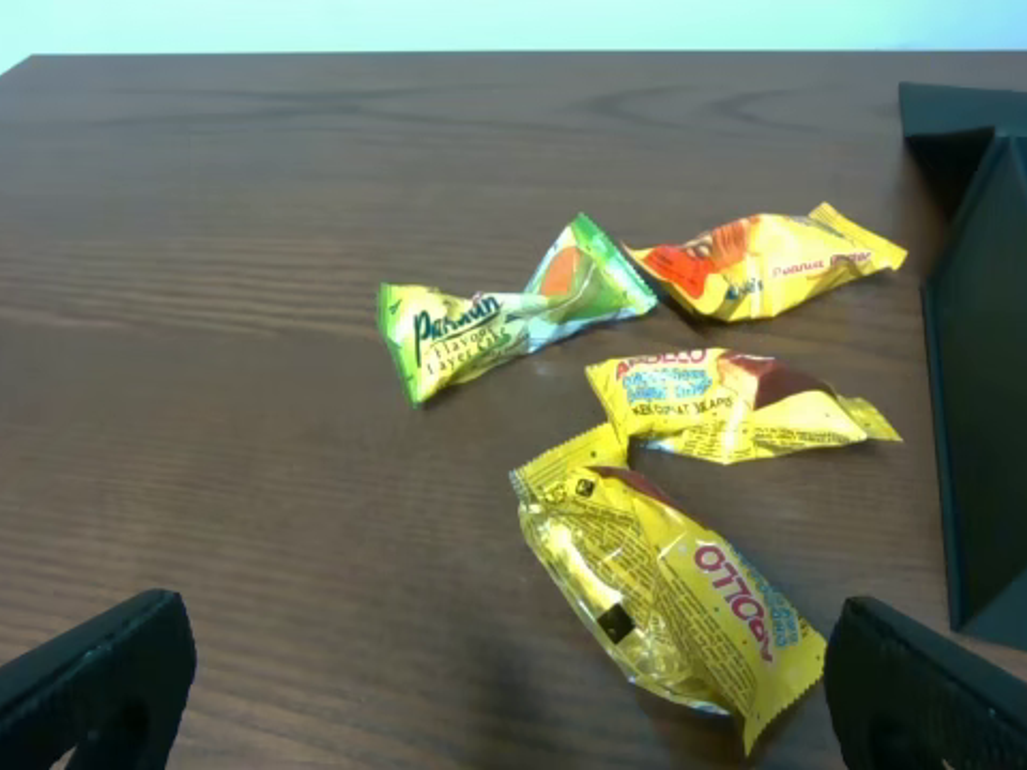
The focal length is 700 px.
**Imagine someone sliding the green packet located at [452, 334] over to the yellow packet located at [696, 627]. Right or left, in the image?**
right

**Do you think the yellow packet located at [696, 627] is too wide for the gripper fingers if they open to 0.03 metres? Reply YES or NO.**
YES

**If the Apollo packet located at [724, 407] stays put, which way does the green packet located at [452, 334] go to reach it, right or left?**
right

**Camera-relative depth: does the green packet located at [452, 334] move closer or farther to get to the yellow packet located at [696, 627]?**
closer

**As seen in the frame, should the yellow packet located at [696, 627] be carried up or down to reach the green packet located at [452, 334]?**
up

